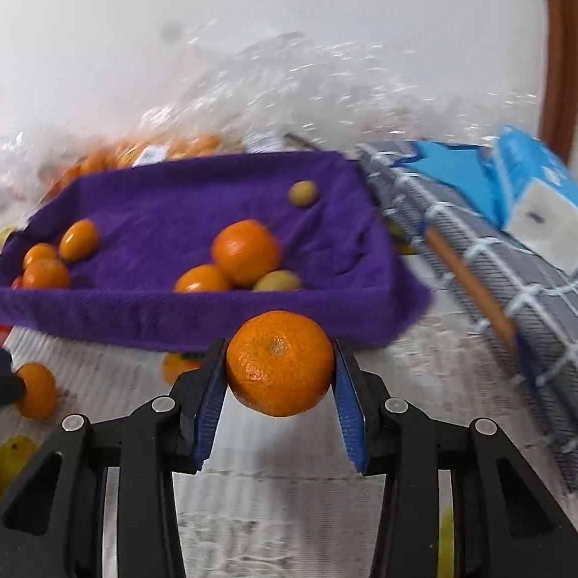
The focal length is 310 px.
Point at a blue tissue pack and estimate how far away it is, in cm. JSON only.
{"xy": [538, 198], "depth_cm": 16.2}
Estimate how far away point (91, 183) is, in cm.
31.8
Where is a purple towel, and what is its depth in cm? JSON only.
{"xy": [154, 313], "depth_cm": 15.7}
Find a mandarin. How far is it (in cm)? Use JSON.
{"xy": [279, 369], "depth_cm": 9.7}
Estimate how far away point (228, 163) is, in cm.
31.2
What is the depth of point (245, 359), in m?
0.10
